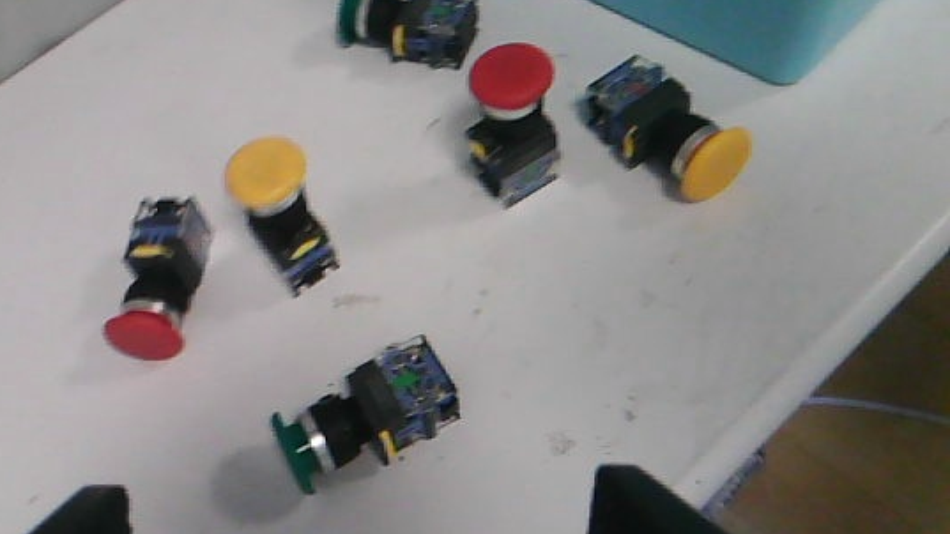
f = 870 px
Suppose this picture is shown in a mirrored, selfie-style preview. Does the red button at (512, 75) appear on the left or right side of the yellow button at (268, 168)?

left

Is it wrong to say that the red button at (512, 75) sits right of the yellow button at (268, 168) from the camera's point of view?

no

